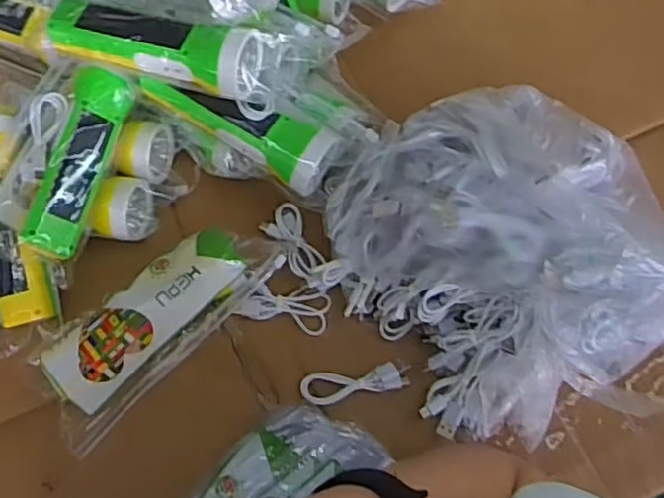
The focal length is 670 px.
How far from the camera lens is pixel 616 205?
46.9 cm

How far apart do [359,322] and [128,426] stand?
196 millimetres

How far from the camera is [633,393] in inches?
20.39

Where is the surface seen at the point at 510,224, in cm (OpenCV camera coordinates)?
(12.5, -1.7, 47.7)

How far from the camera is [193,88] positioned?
0.512 m

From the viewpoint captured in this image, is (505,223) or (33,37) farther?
(33,37)

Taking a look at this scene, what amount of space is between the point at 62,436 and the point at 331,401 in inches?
8.13

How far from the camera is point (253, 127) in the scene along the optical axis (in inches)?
20.49

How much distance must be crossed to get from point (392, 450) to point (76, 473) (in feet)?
0.784

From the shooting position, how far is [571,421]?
522mm

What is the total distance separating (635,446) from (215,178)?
0.394 metres

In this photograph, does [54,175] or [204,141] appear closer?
[54,175]

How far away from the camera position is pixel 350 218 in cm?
53.9

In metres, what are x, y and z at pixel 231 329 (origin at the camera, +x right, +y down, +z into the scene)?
(-0.081, 0.065, 0.535)

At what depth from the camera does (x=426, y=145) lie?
1.621 ft

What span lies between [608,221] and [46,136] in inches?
16.40

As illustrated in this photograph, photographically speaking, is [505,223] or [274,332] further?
[274,332]

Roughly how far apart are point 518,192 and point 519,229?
0.086 feet

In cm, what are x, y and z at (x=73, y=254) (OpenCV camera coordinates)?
(-20.2, 0.4, 50.8)

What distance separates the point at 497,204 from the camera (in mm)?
479

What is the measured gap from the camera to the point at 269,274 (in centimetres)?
53.1
